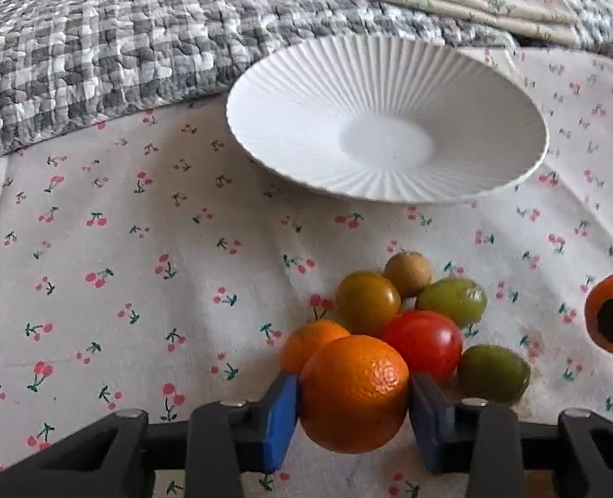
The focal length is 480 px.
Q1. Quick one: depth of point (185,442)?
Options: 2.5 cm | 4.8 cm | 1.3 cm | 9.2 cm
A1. 9.2 cm

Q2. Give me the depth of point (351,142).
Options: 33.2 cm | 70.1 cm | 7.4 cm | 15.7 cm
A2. 33.2 cm

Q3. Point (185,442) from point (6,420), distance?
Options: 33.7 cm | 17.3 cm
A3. 17.3 cm

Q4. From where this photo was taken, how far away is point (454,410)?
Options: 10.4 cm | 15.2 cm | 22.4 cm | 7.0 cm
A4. 10.4 cm

